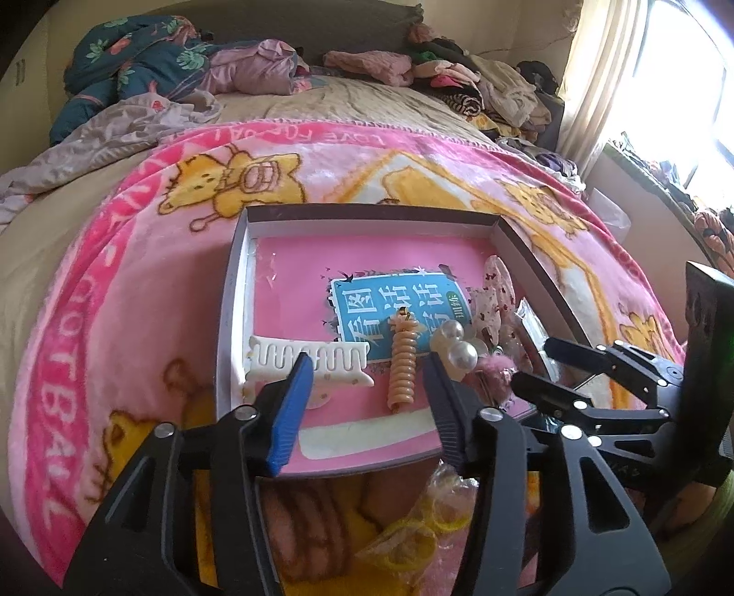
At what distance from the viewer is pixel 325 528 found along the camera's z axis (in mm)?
124

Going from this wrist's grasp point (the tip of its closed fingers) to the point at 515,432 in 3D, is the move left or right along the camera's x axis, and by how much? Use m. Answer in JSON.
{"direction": "right", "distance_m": 0.042}

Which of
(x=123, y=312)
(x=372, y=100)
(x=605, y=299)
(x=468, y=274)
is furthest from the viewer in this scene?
(x=372, y=100)

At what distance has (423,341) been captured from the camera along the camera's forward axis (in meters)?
0.222

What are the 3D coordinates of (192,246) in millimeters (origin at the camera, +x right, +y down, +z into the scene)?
(-174, -46, 243)

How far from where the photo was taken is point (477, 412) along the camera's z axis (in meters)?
0.077

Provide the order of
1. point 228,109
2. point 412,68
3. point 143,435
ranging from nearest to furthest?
point 143,435 < point 228,109 < point 412,68

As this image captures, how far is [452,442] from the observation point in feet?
0.242

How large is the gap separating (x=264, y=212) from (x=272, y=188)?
101mm

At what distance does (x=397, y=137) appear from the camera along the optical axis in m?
0.554

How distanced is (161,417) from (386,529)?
160 millimetres

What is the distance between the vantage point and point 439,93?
1.235m

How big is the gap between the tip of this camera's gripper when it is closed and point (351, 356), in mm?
33

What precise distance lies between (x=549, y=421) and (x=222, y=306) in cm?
24.6

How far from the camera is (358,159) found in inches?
16.79

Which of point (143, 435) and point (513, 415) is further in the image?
point (513, 415)

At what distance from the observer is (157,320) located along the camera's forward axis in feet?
0.602

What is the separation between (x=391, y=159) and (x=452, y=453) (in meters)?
0.473

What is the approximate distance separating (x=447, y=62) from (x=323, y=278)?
159.8 centimetres

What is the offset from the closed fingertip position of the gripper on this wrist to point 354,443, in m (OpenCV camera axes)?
(-0.007, 0.061, 0.031)

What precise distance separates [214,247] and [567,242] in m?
0.534

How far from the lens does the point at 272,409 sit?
7.9 cm

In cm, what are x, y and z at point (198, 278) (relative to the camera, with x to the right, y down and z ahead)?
(-14.8, -1.2, 21.9)

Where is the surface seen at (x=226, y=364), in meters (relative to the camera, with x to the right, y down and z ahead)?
(-0.085, 0.044, 0.153)

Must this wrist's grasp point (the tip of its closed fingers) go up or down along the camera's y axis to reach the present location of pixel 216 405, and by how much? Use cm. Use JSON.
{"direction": "down", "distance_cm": 2.5}

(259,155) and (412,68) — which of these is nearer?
(259,155)

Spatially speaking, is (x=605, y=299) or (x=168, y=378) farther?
(x=605, y=299)
